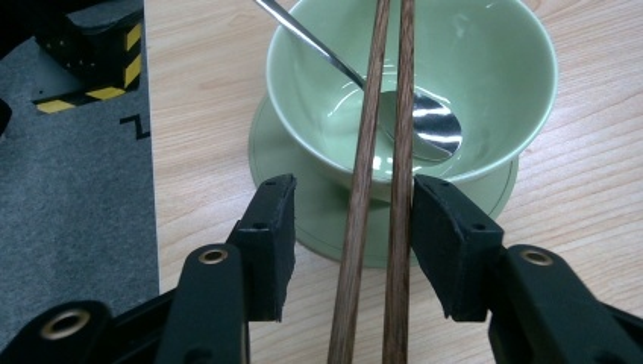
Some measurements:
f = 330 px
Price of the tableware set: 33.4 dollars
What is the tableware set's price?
33.4 dollars

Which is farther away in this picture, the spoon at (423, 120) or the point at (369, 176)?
spoon at (423, 120)

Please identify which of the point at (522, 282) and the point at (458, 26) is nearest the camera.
point at (522, 282)

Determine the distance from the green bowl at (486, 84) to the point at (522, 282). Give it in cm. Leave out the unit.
13.7

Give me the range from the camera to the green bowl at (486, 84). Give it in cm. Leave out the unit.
16.9

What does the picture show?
A pair of brown wooden chopsticks is between the black jaws of a gripper, in front of a pale green bowl with a metal spoon in it, on a matching plate or saucer.

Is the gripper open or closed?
Open, with chopsticks between the jaws.

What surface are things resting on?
They are on a light wood-grain table.

